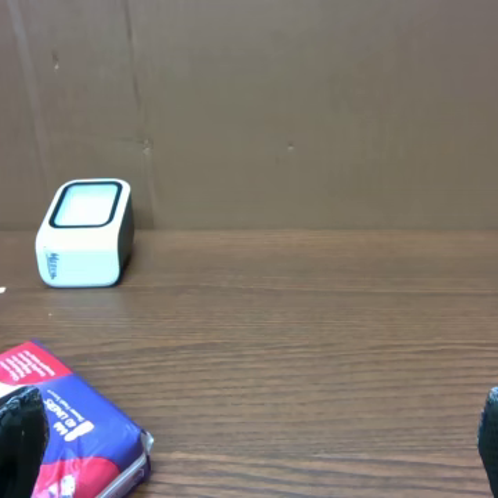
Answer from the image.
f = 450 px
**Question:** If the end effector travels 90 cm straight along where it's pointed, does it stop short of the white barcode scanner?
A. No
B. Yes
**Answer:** A

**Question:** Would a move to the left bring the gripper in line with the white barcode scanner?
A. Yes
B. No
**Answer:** A

